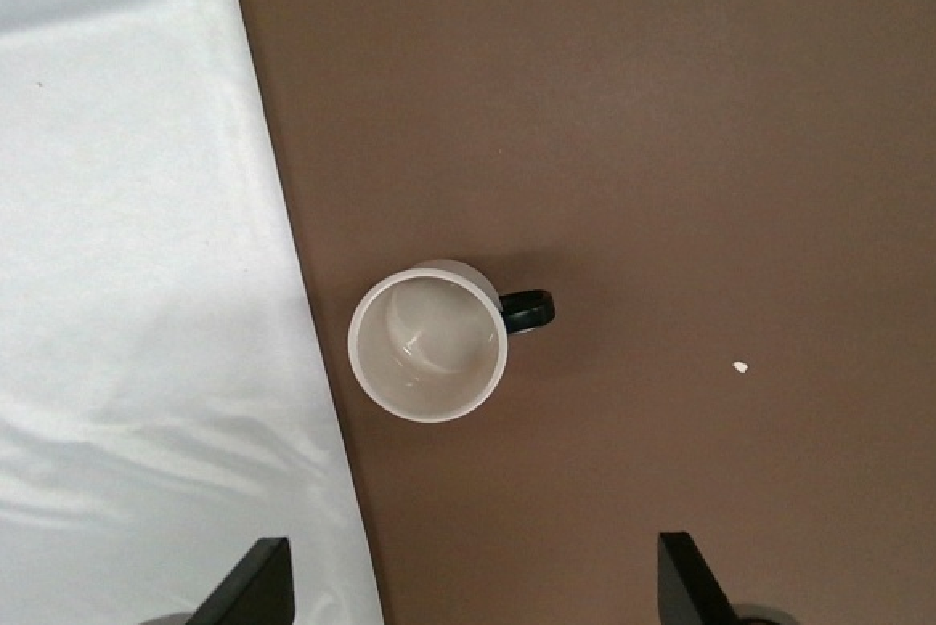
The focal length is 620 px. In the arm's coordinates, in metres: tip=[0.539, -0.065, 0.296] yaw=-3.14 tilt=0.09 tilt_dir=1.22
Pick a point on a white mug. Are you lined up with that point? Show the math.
White mug: pixel (429, 338)
Going straight down, the gripper lands at: (506, 347)
Offset right in the picture ≈ -0.060 m
Offset up in the picture ≈ -0.014 m
Picture right, in the arm's axes = (cos(yaw), sin(yaw)) = (cos(-3.14), sin(-3.14)) = (-1.000, -0.002)
Picture up, in the arm's axes = (-sin(yaw), cos(yaw)) = (0.002, -1.000)
Move = offset right × picture right + offset up × picture up = -0.060 × (-1.000, -0.002) + (-0.014) × (0.002, -1.000) = (0.060, 0.014) m
New position = tip + move = (0.539, -0.065) + (0.060, 0.014) = (0.599, -0.051) m
Distance to move = √(0.060² + 0.014²) = 0.062 m
Lined up (within 0.02 m)? 0.062 ≥ 0.02, so no
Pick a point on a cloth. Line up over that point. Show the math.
Cloth: pixel (146, 298)
Going straight down, the gripper lands at: (506, 347)
Offset right in the picture ≈ -0.266 m
Offset up in the picture ≈ 0.018 m
Picture right, in the arm's axes = (cos(yaw), sin(yaw)) = (cos(-3.14), sin(-3.14)) = (-1.000, -0.002)
Picture up, in the arm's axes = (-sin(yaw), cos(yaw)) = (0.002, -1.000)
Move = offset right × picture right + offset up × picture up = -0.266 × (-1.000, -0.002) + 0.018 × (0.002, -1.000) = (0.266, -0.017) m
New position = tip + move = (0.539, -0.065) + (0.266, -0.017) = (0.805, -0.082) m
Distance to move = √(0.266² + (-0.017)²) = 0.267 m
Lined up before the move (within 0.02 m)? 0.267 ≥ 0.02, so no
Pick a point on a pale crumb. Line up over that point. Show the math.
Pale crumb: pixel (739, 368)
Going straight down, the gripper lands at: (506, 347)
Offset right in the picture ≈ 0.169 m
Offset up in the picture ≈ -0.038 m
Picture right, in the arm's axes = (cos(yaw), sin(yaw)) = (cos(-3.14), sin(-3.14)) = (-1.000, -0.002)
Picture up, in the arm's axes = (-sin(yaw), cos(yaw)) = (0.002, -1.000)
Move = offset right × picture right + offset up × picture up = 0.169 × (-1.000, -0.002) + (-0.038) × (0.002, -1.000) = (-0.169, 0.038) m
New position = tip + move = (0.539, -0.065) + (-0.169, 0.038) = (0.370, -0.027) m
Distance to move = √((-0.169)² + 0.038²) = 0.173 m
Lined up before the move (within 0.02 m)? 0.173 ≥ 0.02, so no
